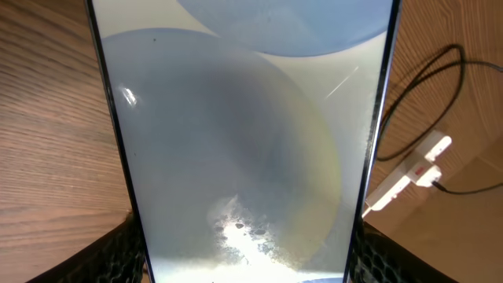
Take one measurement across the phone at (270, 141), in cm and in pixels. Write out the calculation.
True span ≈ 7.6 cm
Edge pixels: (117, 141), (376, 141)
Apparent span = 376 - 117 = 259 px
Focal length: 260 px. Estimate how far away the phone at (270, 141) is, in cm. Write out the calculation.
Distance = focal length · true span / apparent span = 260 · 7.6 / 259 = 7.6 cm
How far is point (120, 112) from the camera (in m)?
0.071
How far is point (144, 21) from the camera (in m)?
0.062
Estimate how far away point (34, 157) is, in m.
0.193
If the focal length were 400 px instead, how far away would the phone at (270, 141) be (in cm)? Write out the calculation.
Distance = focal length · true span / apparent span = 400 · 7.6 / 259 = 11.7 cm
